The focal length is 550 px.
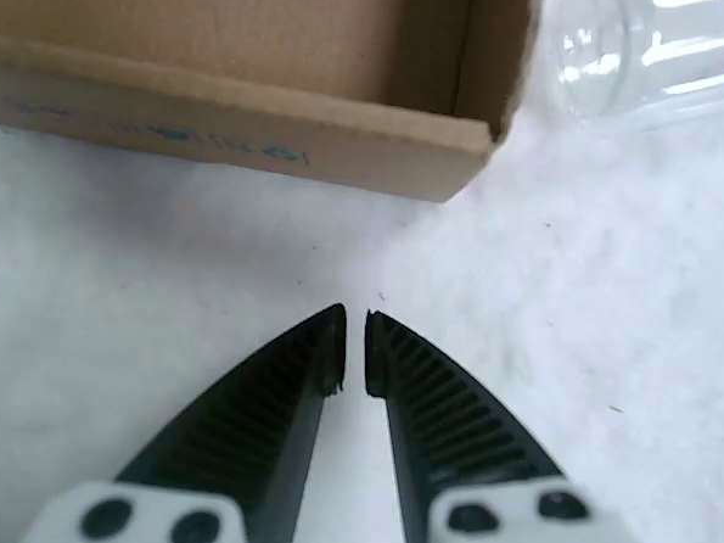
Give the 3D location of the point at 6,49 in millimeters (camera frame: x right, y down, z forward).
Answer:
(-61, -38, 97)

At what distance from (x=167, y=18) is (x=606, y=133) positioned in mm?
134

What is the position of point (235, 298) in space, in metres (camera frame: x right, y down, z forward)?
(-0.037, 0.008, 0.163)

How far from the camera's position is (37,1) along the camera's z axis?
0.161 meters

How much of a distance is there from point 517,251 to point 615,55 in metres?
0.063

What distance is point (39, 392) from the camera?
16.1 cm

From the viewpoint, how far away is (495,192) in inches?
6.49

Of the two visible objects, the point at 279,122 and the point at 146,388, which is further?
the point at 146,388

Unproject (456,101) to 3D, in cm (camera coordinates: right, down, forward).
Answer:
(2.8, -5.0, 15.9)

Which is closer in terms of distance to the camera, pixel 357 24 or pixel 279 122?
pixel 279 122

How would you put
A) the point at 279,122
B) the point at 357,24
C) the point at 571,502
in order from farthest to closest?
the point at 357,24
the point at 279,122
the point at 571,502

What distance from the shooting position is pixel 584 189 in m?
0.165

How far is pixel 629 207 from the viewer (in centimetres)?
16.5

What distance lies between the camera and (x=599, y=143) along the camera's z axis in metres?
0.165

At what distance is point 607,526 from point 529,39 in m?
0.080

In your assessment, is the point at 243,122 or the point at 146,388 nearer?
the point at 243,122

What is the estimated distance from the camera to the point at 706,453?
0.531ft

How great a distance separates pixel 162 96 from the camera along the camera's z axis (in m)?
0.101

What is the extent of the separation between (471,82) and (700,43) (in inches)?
2.88

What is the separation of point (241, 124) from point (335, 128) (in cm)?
2.2

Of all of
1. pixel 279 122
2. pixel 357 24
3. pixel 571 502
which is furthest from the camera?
pixel 357 24

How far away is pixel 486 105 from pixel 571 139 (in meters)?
0.058

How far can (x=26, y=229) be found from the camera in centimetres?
16.3
